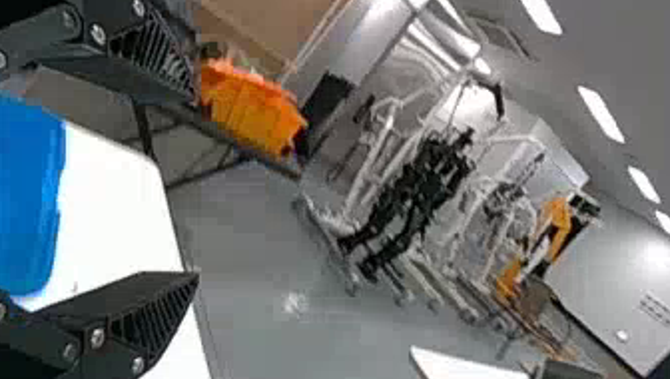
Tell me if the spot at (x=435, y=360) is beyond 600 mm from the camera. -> yes
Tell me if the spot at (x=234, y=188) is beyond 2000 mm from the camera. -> yes
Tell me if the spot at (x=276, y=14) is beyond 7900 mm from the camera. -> no
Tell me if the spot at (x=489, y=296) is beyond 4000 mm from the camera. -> yes
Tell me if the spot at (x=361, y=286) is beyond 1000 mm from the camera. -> yes
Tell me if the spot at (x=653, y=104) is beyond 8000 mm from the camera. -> no
